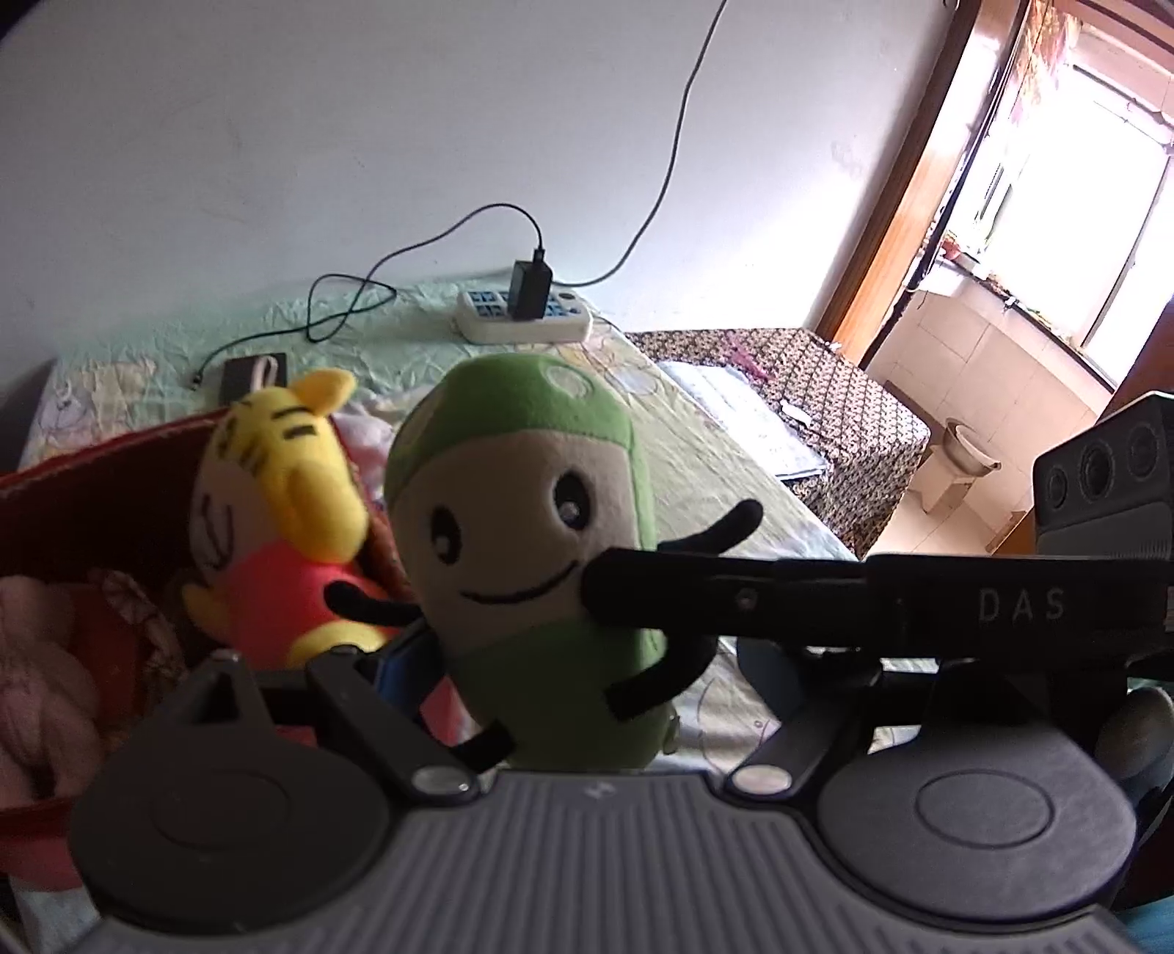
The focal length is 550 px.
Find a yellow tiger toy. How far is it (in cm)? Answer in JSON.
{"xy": [279, 518], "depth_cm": 20.1}
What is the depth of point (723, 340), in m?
1.14
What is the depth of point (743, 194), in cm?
94.2
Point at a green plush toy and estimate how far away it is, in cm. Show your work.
Pixel: (515, 472)
Edge pixels: (419, 606), (653, 533)
Apparent size = √((653 - 419)² + (606 - 533)²) = 245 px
True size ≈ 6.1 cm
Distance from the camera = focal length × true size / apparent size = 550 × 6.1 / 245 = 13.7 cm
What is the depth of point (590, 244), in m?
0.84
